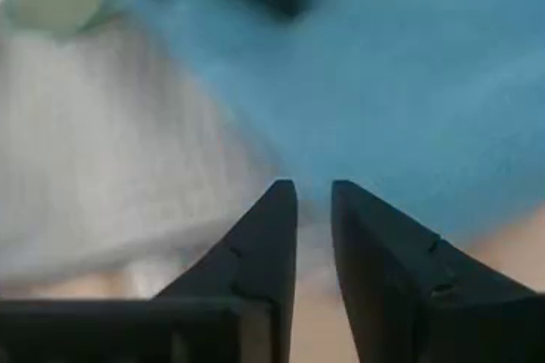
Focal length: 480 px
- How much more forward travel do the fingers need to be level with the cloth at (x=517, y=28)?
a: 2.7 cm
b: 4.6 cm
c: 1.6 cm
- b
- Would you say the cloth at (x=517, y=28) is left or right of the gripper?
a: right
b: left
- a
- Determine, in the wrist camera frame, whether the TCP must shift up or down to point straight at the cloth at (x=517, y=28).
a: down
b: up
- b
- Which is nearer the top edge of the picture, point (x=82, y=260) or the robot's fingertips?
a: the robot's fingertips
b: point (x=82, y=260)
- a
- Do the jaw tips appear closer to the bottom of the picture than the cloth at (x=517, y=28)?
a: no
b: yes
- b
